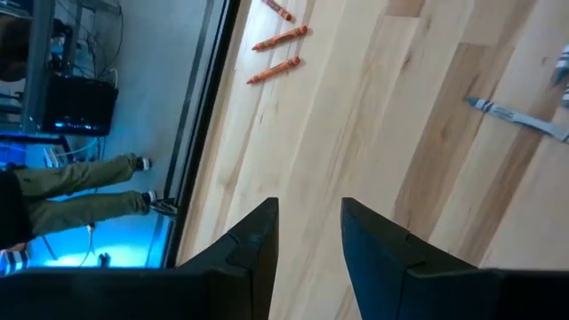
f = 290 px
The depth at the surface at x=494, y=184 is 25 centimeters.
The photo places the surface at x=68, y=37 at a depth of 252 centimeters.
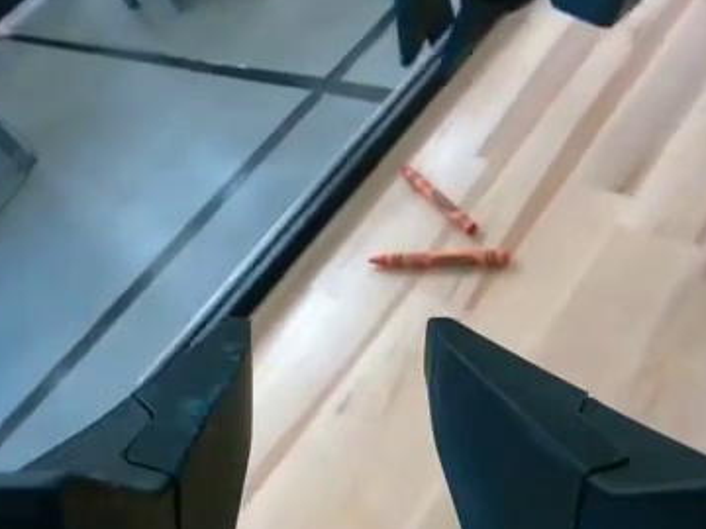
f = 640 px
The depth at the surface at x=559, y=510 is 7 centimeters.
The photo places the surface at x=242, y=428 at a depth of 9 centimeters.
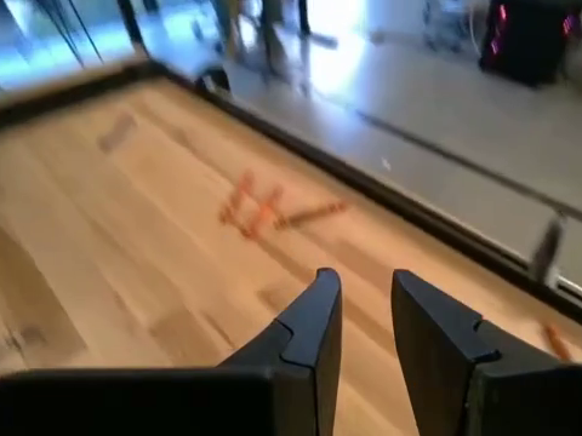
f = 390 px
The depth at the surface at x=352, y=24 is 346 centimeters.
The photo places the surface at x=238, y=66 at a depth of 297 centimeters.
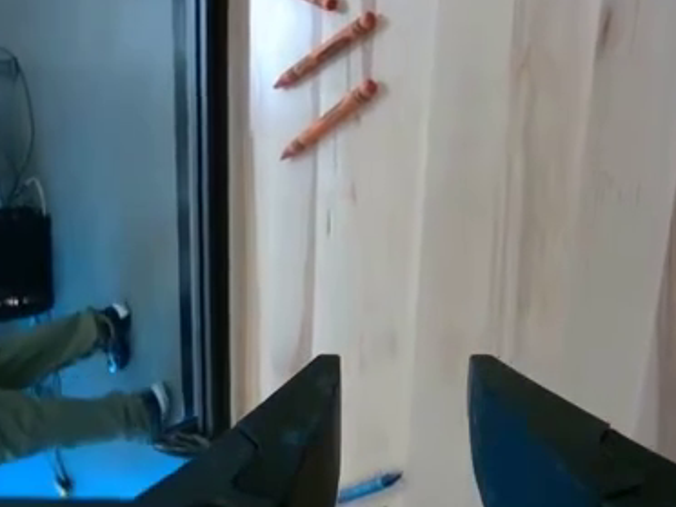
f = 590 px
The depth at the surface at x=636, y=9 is 26 centimeters.
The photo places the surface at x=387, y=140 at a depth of 37 centimeters.
